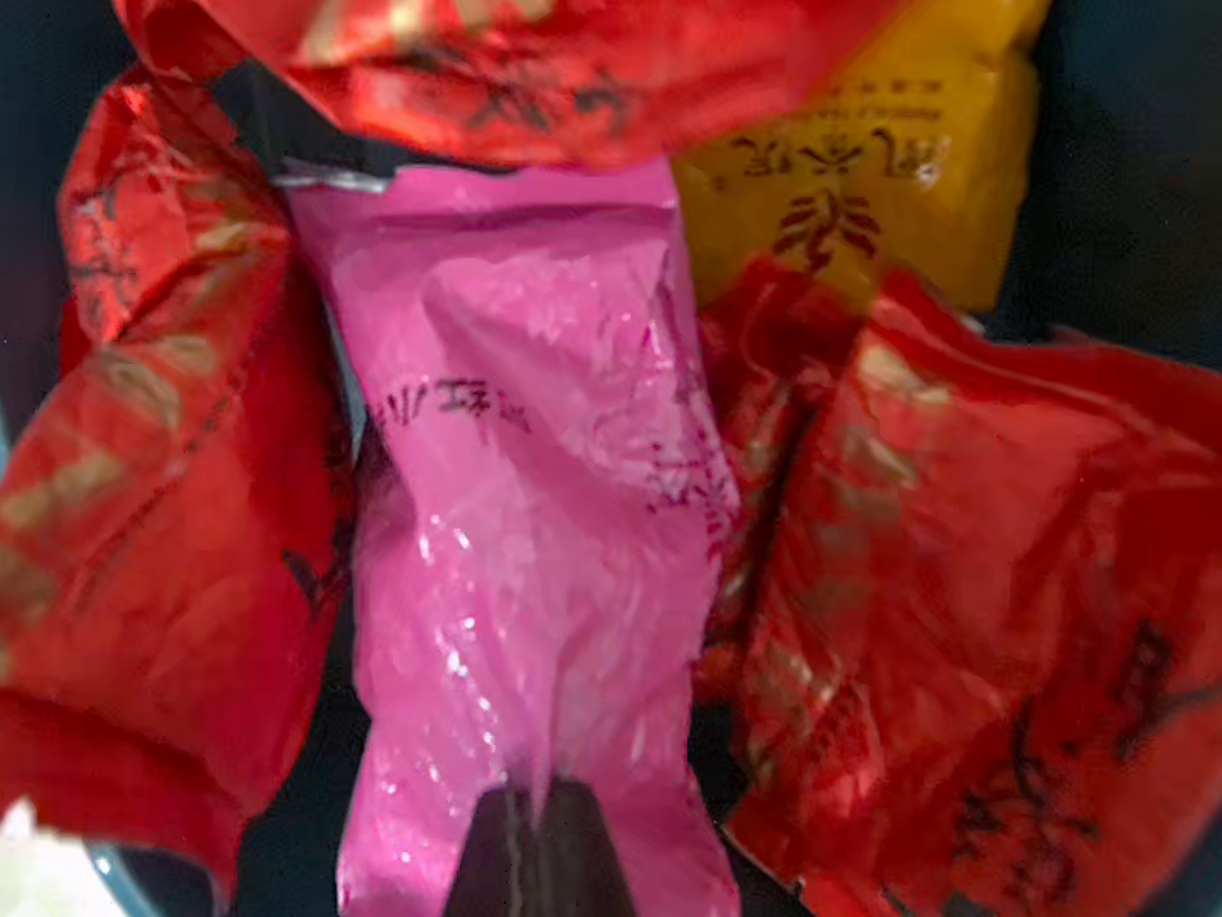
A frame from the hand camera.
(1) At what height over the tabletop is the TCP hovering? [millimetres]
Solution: 86 millimetres
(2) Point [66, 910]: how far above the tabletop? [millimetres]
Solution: 0 millimetres
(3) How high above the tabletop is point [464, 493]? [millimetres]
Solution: 82 millimetres
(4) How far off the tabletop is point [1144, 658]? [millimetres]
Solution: 83 millimetres
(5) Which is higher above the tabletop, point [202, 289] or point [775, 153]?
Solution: point [202, 289]
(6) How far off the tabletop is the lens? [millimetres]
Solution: 169 millimetres
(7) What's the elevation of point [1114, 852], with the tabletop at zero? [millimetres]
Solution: 87 millimetres
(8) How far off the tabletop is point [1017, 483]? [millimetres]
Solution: 70 millimetres
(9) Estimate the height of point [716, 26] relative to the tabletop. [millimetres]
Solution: 76 millimetres
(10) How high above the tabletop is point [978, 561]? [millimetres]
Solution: 69 millimetres
